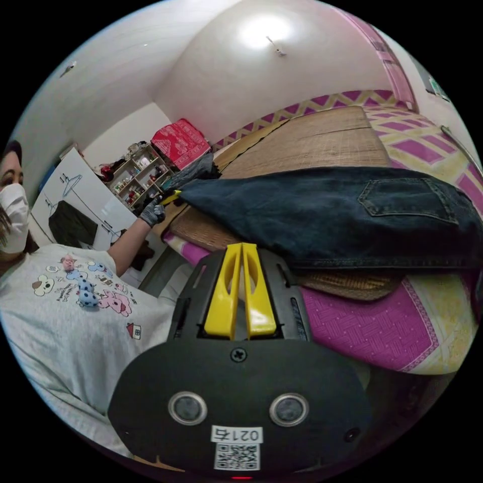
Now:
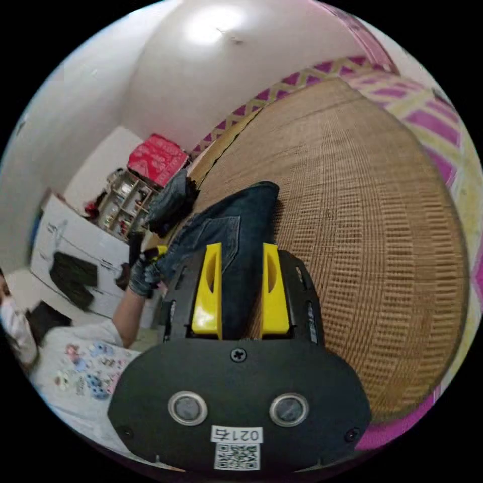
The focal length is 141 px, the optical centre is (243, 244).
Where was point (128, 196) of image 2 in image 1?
[144, 169]
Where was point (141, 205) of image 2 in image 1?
[155, 181]
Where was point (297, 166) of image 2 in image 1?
[303, 164]
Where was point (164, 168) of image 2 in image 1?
[185, 152]
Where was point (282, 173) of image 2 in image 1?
[291, 168]
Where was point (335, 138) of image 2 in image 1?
[333, 151]
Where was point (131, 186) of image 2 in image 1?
[150, 161]
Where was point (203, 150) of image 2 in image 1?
[226, 145]
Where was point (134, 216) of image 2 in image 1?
[145, 189]
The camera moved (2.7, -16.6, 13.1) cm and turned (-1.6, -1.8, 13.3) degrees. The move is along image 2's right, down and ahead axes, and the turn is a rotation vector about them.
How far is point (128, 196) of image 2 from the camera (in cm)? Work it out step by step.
Match in image 1: (144, 169)
Lens distortion: too large to triangulate
Estimated depth ≈ 247.2 cm
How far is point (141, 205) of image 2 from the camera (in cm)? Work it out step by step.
Match in image 1: (155, 181)
Lens distortion: too large to triangulate
Estimated depth ≈ 263.5 cm
